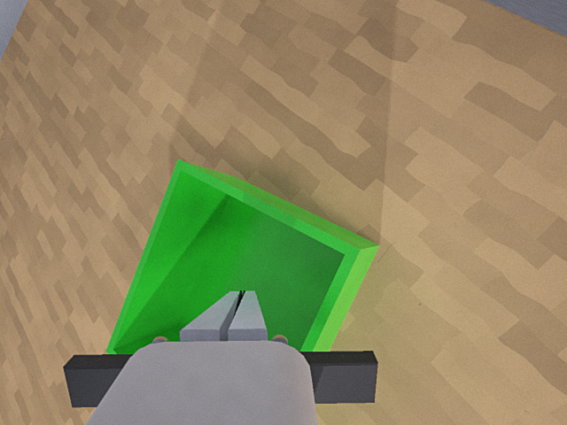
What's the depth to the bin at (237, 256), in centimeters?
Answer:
19.9 cm
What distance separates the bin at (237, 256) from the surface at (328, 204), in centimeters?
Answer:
6.9 cm
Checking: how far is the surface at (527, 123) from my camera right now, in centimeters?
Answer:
13.9 cm
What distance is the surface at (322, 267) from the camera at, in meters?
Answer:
0.174 m
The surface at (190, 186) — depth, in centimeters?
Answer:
17.0 cm
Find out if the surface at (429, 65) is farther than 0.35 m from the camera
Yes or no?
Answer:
no
